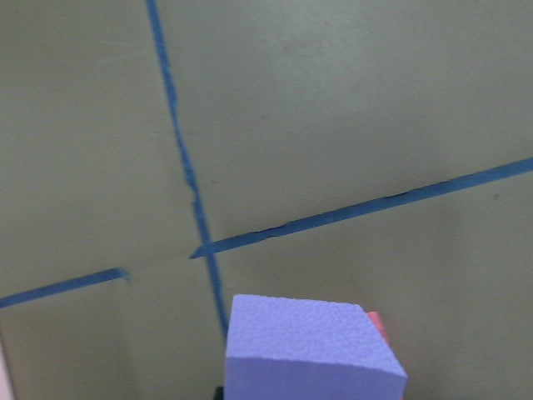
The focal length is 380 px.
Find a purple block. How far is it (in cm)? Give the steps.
Location: (306, 366)
Endpoints: (226, 347), (388, 347)
Apparent span = 388 - 226 = 162 px
Physical span ~ 7.4 cm
Distance from the camera = focal length * physical span / apparent span = 380 * 7.4 / 162 = 17.4 cm
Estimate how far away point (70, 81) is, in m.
0.425
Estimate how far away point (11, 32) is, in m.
0.450
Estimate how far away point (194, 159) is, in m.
0.382
